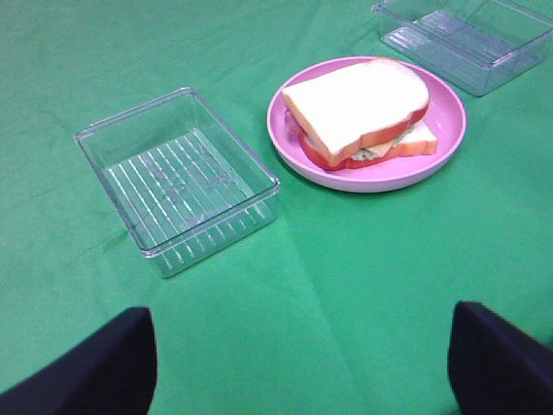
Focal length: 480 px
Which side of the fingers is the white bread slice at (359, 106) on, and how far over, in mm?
65 to the right
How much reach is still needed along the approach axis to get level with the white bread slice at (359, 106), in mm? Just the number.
390
